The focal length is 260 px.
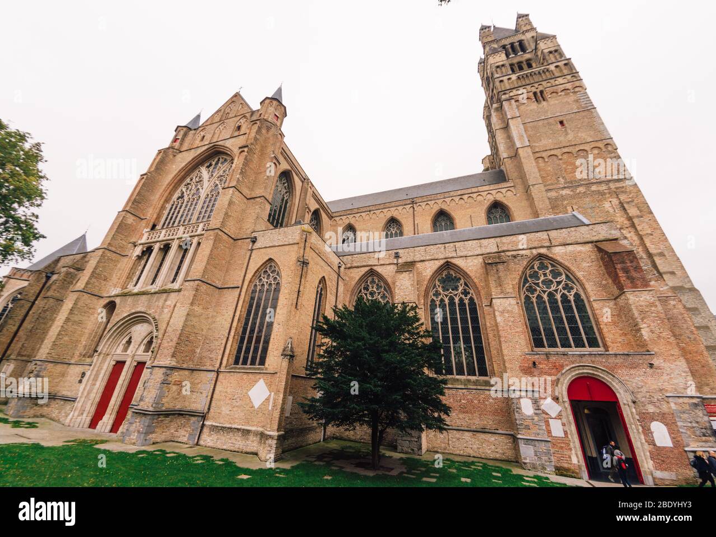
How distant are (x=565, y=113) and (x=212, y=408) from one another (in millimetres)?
31137

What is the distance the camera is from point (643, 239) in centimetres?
1526

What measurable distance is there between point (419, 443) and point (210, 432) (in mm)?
8031

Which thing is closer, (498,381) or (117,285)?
(498,381)

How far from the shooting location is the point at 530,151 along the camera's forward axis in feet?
66.4

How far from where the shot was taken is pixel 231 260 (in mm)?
12981

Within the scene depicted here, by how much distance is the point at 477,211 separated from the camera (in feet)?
69.5

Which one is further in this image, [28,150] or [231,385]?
[28,150]

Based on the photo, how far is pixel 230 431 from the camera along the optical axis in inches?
371

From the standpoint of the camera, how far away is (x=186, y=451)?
340 inches

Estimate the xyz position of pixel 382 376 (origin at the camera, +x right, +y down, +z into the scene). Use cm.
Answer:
(72, 321, 769)

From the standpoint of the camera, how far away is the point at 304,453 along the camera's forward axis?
375 inches

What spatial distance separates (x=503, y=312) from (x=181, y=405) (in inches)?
536

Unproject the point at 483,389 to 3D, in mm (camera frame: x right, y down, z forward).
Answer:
(5247, 5065, 10872)

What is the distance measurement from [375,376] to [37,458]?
905cm

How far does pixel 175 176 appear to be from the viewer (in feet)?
55.3

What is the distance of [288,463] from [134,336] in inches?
380

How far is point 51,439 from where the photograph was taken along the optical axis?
8887 millimetres

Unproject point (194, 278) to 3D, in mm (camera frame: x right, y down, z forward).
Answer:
(-7162, 425, 11284)

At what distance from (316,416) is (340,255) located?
9.98 m
